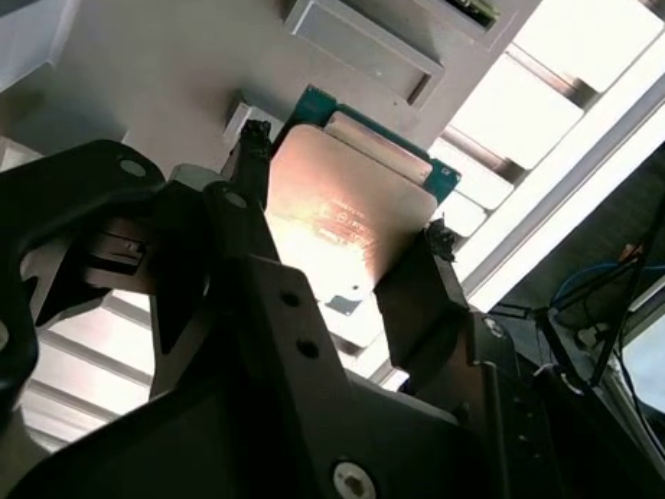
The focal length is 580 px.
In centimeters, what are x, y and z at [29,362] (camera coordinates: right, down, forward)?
(-3.4, 1.3, 6.3)

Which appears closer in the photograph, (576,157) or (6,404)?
(6,404)

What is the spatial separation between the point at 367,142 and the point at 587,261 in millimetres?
1318

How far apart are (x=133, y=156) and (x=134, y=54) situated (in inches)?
4.74

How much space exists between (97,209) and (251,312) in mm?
33

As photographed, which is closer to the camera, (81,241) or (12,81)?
(81,241)

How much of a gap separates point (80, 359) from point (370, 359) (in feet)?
0.510

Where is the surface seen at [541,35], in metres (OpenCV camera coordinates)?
(0.077, -0.080, 0.216)

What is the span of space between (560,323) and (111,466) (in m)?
1.454

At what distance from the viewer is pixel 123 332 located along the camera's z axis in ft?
0.954

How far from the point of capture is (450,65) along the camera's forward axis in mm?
214

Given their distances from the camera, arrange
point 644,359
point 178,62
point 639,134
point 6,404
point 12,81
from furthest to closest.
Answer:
point 644,359 → point 639,134 → point 178,62 → point 12,81 → point 6,404

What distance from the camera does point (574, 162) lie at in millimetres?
247

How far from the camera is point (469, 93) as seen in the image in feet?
0.724

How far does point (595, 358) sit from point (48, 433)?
1.288 m

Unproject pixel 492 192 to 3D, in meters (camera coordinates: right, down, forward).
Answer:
(0.069, -0.025, 0.253)

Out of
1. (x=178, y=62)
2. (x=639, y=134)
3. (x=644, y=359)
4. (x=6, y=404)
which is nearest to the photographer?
(x=6, y=404)

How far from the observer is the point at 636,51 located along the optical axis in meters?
0.222

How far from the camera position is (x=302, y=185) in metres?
0.143

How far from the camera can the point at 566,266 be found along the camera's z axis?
4.373 ft

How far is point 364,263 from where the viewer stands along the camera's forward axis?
155 mm

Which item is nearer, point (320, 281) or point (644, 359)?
point (320, 281)

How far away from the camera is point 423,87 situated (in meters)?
0.208
